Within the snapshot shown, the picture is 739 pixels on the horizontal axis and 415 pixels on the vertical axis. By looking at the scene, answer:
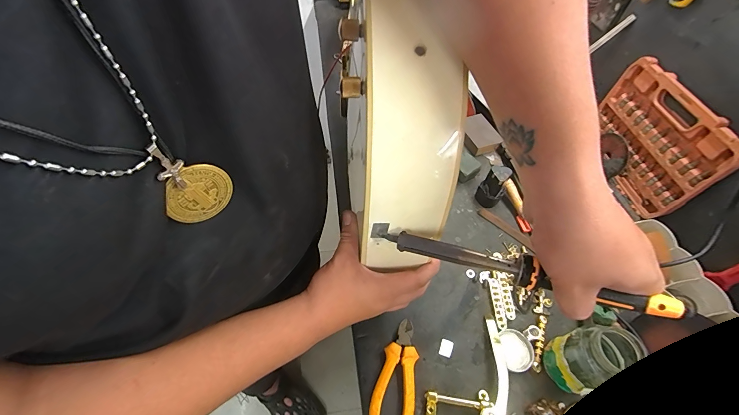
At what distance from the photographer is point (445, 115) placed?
26.1 cm

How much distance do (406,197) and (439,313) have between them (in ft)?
0.991

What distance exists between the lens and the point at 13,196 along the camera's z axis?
0.125 m

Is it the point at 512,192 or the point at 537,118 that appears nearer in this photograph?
the point at 537,118

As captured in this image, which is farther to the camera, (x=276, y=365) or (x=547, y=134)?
(x=276, y=365)

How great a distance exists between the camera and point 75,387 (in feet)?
0.772

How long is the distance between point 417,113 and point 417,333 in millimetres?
371

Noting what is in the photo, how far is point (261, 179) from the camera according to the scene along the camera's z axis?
0.228 metres

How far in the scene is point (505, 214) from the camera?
0.636m

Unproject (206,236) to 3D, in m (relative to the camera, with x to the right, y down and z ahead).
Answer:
(-0.118, 0.021, 0.230)

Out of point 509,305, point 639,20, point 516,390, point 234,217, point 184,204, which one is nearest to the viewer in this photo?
point 184,204

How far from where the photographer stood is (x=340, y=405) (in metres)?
1.084

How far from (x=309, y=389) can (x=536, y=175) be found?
3.659ft

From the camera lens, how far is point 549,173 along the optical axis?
0.221 m

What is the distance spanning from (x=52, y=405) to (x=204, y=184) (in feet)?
0.635

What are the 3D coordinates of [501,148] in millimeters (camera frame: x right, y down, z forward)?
(297, -132, 712)

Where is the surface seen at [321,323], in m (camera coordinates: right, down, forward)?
(-0.051, 0.124, 0.337)

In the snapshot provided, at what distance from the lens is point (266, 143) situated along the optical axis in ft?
0.735

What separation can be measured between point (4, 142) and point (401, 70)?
0.756 ft

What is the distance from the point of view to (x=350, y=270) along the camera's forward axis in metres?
0.358

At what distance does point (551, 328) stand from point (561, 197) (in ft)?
1.353

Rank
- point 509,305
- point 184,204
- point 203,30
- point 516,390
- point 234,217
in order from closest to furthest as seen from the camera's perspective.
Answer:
1. point 203,30
2. point 184,204
3. point 234,217
4. point 516,390
5. point 509,305

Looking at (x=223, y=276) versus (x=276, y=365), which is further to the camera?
(x=276, y=365)
